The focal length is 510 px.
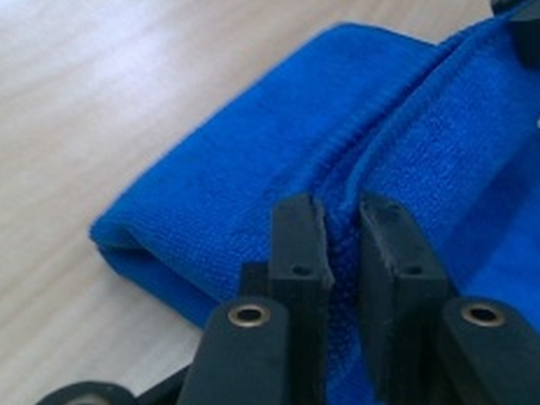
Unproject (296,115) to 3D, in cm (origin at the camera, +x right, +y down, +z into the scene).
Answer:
(1.0, -3.3, 19.4)

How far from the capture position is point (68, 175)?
0.694 ft

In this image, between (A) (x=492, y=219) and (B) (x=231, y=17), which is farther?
(B) (x=231, y=17)

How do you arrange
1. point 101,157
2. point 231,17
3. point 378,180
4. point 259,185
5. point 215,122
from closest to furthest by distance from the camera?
point 378,180 → point 259,185 → point 215,122 → point 101,157 → point 231,17

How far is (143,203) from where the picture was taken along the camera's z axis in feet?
0.536

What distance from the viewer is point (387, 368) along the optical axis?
0.076 m

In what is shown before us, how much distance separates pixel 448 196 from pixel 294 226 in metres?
0.044

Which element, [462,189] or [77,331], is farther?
[77,331]

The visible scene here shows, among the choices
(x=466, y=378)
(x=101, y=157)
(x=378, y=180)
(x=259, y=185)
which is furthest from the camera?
(x=101, y=157)

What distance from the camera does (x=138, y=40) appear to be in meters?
0.268

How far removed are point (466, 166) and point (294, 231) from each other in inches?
2.42

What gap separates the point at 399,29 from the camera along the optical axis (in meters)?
0.271

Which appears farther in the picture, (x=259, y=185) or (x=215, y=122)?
(x=215, y=122)

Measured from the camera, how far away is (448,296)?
2.89 inches

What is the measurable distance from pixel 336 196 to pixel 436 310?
0.040 m

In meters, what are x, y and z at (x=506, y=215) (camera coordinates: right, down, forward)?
(0.089, 0.005, 0.187)

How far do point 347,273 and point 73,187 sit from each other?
14.8 centimetres

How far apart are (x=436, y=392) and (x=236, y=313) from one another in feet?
0.101

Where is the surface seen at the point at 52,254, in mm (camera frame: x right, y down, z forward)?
(-80, 19, 189)

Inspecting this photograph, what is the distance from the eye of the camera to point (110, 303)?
176 millimetres

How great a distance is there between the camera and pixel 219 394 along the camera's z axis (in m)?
0.056

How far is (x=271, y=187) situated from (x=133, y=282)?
0.061 meters

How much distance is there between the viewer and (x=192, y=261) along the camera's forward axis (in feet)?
0.473
